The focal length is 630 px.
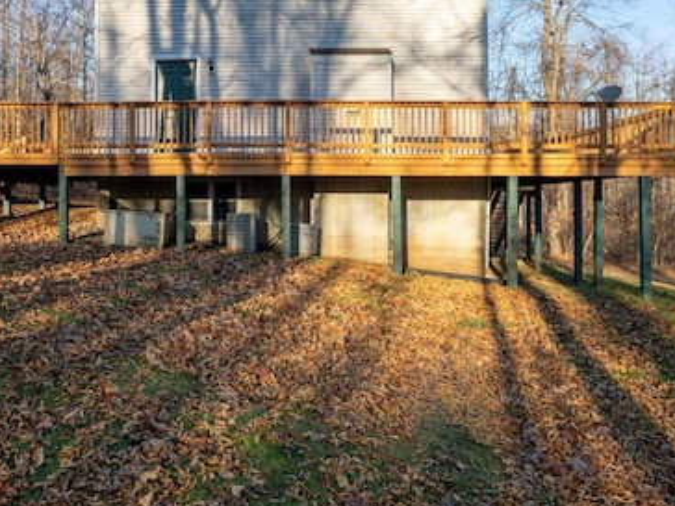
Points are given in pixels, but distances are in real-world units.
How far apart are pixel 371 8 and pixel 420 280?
5974 millimetres

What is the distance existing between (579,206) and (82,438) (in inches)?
468

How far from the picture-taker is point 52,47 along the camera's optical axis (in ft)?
104

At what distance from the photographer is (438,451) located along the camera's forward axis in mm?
5702

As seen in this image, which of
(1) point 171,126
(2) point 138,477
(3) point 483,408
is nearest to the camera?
(2) point 138,477

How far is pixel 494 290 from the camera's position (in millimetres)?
11332

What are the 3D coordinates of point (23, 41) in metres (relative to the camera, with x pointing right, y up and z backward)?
(-16.46, 11.04, -30.65)

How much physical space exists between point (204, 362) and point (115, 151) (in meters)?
6.34

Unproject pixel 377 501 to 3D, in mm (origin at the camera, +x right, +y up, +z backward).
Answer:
(268, -1776, -4797)

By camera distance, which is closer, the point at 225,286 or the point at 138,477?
the point at 138,477

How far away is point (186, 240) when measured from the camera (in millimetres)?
12010

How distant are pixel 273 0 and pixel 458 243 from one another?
21.1 ft

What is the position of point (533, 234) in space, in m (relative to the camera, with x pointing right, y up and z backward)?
(4.86, 0.52, -16.38)

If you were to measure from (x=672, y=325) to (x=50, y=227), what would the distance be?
36.6ft

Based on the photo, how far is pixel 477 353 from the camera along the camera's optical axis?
27.2ft

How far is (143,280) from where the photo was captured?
8.93 m

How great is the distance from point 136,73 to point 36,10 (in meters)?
21.7

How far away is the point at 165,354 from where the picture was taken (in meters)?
6.44

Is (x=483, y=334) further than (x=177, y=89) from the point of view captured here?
No

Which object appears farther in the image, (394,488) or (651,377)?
(651,377)

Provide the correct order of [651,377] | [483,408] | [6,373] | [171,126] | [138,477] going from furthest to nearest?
1. [171,126]
2. [651,377]
3. [483,408]
4. [6,373]
5. [138,477]

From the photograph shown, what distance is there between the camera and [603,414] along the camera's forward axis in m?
6.99

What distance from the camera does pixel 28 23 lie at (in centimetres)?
3014
